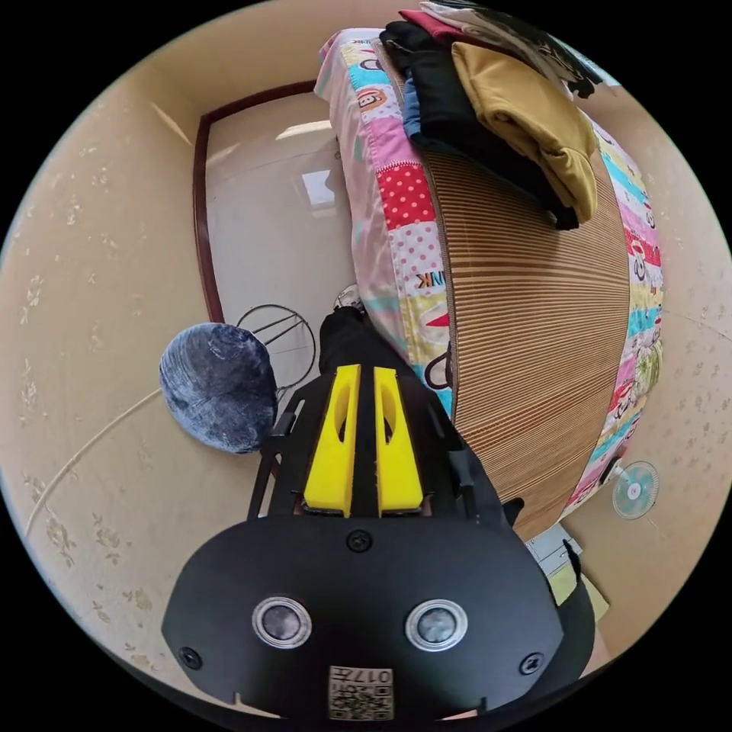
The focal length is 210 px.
Prompt: Where along the depth axis is the surface at 209,248, counting from the camera (cm)? A rough figure will do.
Response: about 78 centimetres

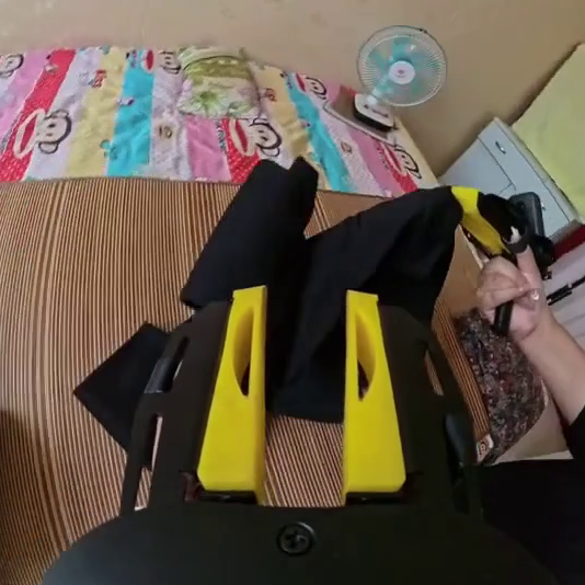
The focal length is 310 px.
Prompt: Where along the depth axis is the surface at 271,117, counting from the camera (cm)? A rough figure will do.
Response: about 111 centimetres

